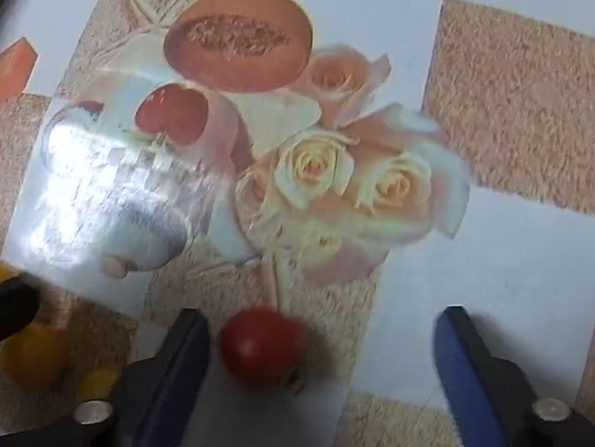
the red tomato broader than 10mm Answer: yes
Estimate how far from the lens the worktop is. (Unit: mm) Reply in plain English. Answer: It's roughly 135mm from the lens.
Need depth of the red tomato from the camera. (Unit: mm) Reply in plain English. Answer: Its depth is about 111mm.
